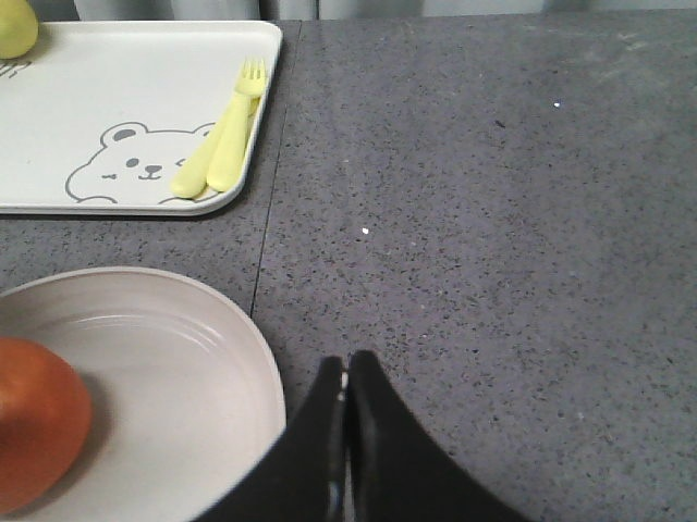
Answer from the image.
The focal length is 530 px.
In camera coordinates, the point at [121, 372] has a depth of 280 millimeters.
The range from the camera to the point at [475, 367] is 275 millimeters.
Measured from the camera, the point at [70, 383] is 234 millimeters away.
Straight-line distance, the point at [296, 193] to the point at [475, 367]: 172 millimeters.
The point at [296, 193] has a depth from the camera of 372 millimeters.
